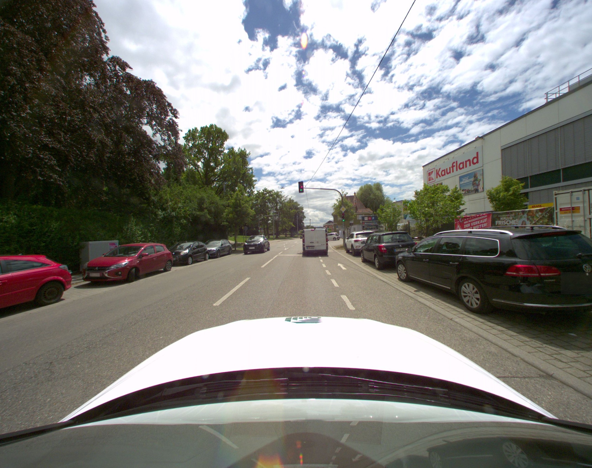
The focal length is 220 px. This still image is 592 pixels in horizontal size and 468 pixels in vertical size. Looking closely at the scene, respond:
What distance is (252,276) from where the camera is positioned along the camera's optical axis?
8.19m

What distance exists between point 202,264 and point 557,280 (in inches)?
560

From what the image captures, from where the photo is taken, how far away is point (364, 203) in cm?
7265

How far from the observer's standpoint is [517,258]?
3288 millimetres

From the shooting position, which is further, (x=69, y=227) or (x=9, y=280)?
(x=69, y=227)

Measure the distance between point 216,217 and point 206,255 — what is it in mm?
9708

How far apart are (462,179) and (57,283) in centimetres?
3606

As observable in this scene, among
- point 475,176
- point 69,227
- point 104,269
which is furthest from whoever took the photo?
point 475,176

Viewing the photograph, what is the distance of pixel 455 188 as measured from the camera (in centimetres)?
2442

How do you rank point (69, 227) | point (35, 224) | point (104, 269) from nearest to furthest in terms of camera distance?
point (104, 269)
point (35, 224)
point (69, 227)

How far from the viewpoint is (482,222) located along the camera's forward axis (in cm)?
1511

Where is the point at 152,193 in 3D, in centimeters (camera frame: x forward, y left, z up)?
(1802, 1199, 311)

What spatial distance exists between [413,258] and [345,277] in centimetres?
240

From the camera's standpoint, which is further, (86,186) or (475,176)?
(475,176)

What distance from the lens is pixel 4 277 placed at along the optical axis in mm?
5097

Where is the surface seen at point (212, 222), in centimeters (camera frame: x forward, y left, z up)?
(2239, 890, 102)

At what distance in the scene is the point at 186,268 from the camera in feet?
39.4

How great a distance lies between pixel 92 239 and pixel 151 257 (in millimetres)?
4293

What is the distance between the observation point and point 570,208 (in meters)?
10.1

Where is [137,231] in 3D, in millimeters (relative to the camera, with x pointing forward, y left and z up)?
(14517, 10677, 73)

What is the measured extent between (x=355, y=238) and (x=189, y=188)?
66.9ft

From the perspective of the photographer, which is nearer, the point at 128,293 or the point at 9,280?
the point at 9,280

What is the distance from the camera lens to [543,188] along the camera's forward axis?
19162 millimetres
